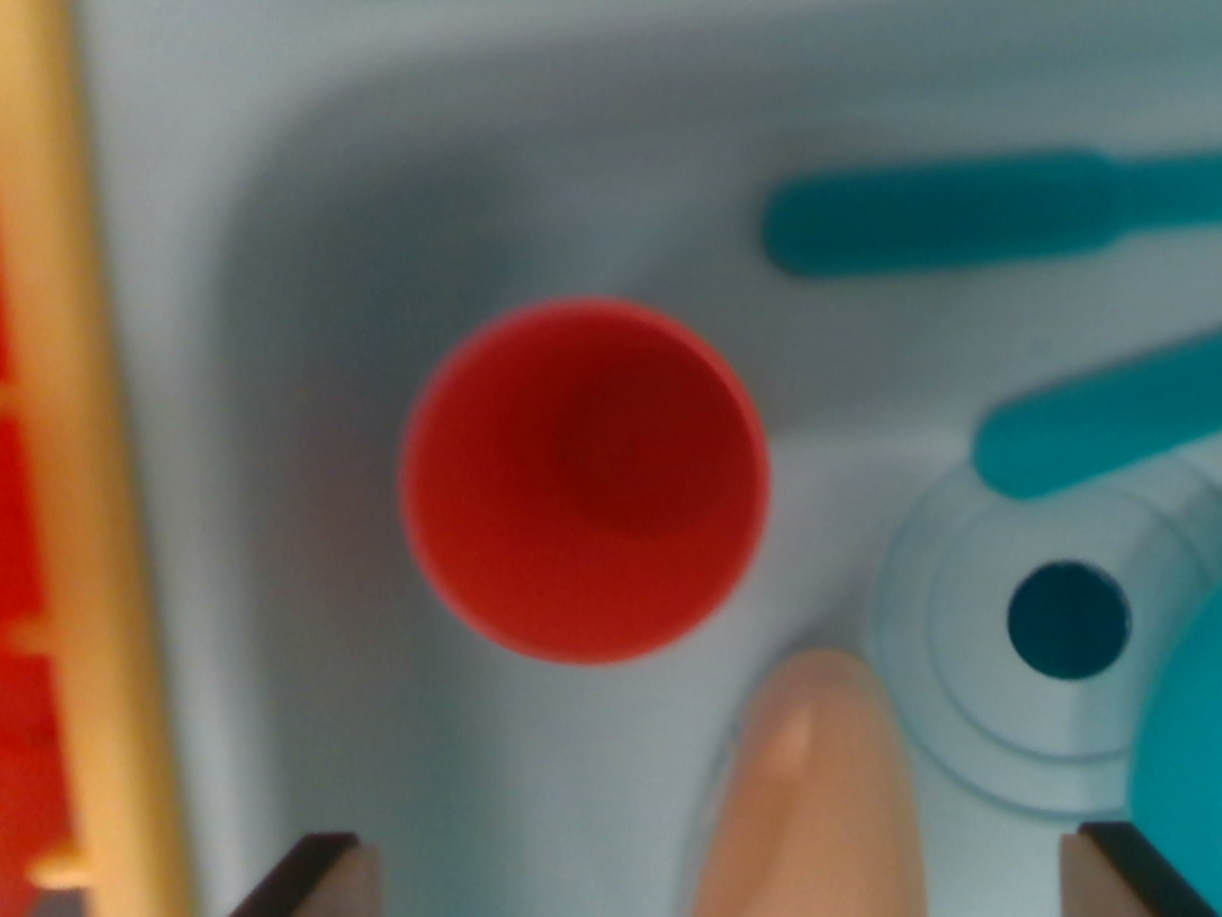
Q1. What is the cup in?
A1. A toy-like sink

Q2. What's the actual width across the red cup located at <586, 483> in centimeters? Don't use digits.
A2. four centimetres

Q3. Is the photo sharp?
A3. No, the photo is somewhat blurry.

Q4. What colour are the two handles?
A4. The two handles are teal.

